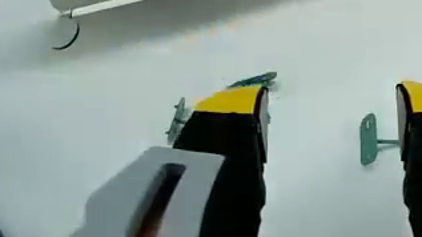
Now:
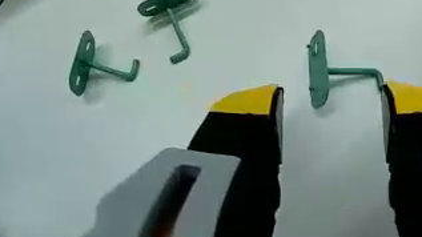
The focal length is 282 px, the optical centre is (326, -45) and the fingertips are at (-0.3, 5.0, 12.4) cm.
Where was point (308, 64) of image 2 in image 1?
[360, 135]
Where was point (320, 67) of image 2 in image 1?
[370, 138]
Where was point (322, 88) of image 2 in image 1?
[371, 152]
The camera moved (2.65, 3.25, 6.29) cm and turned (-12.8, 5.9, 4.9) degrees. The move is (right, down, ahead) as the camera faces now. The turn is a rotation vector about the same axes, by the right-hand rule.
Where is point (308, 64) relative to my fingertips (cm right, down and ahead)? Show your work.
In image 1: (360, 135)
Lens distortion: too large to triangulate
Estimated depth ≈ 15.7 cm
Right of the camera ≈ -1.1 cm
Down from the camera ≈ 6.4 cm
From the fingertips = (right, down, depth) - fingertips = (-1.1, 6.4, 15.7) - (-0.3, 5.0, 12.4) = (-0.8, 1.4, 3.3) cm
If I closed now, would that point be between the fingertips? no
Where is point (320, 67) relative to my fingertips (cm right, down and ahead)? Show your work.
In image 1: (370, 138)
Lens distortion: too large to triangulate
Estimated depth ≈ 14.2 cm
Right of the camera ≈ -0.4 cm
Down from the camera ≈ 6.0 cm
From the fingertips = (right, down, depth) - fingertips = (-0.4, 6.0, 14.2) - (-0.3, 5.0, 12.4) = (-0.1, 1.0, 1.8) cm
If I closed now, would that point be between the fingertips? no
